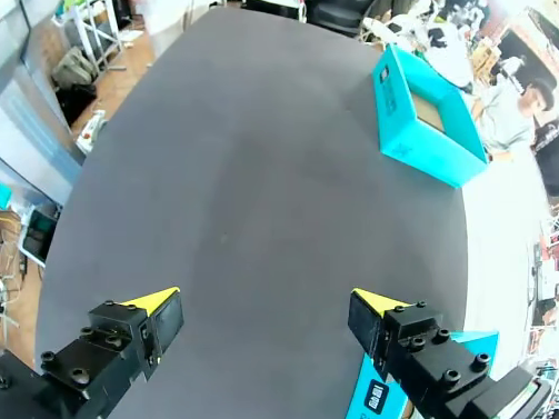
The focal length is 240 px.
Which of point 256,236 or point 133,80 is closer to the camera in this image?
point 256,236

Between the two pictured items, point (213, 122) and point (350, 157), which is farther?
point (350, 157)

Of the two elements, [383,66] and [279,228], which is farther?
[383,66]

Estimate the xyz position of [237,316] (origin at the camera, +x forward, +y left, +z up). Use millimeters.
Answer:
(344, 66, -172)

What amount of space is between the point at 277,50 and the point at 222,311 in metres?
0.70

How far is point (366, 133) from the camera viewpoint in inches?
21.09

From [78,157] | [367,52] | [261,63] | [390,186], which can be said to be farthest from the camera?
[367,52]

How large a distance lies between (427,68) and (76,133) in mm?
2005

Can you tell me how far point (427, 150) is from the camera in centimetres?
46.1

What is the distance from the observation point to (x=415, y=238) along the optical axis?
0.46 metres

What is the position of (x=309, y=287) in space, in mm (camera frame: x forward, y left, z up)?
(384, -52, -133)

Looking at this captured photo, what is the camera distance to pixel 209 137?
0.44 meters

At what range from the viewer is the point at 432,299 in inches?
16.67

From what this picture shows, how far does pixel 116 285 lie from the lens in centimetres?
31.2

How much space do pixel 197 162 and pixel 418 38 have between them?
185.46 inches

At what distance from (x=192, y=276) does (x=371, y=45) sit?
278.5 cm

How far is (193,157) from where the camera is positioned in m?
0.42

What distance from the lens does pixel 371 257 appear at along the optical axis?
0.43m

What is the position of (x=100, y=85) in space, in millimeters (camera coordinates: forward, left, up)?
(1288, 1445, 1025)

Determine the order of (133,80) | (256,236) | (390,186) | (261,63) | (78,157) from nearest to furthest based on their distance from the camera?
(256,236) < (390,186) < (261,63) < (78,157) < (133,80)

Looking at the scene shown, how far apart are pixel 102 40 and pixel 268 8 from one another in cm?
147.8

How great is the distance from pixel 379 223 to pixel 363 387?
1.069 ft

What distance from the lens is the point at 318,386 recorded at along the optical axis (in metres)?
0.32
